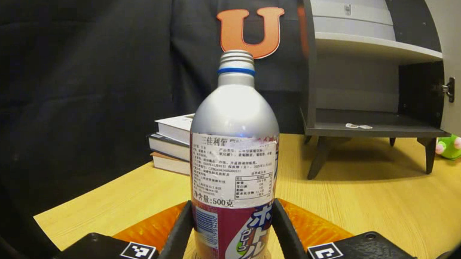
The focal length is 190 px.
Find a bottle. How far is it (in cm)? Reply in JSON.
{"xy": [235, 128], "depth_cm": 10.1}
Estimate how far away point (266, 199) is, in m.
0.107
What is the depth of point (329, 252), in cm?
6.1
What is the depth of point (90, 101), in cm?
59.0
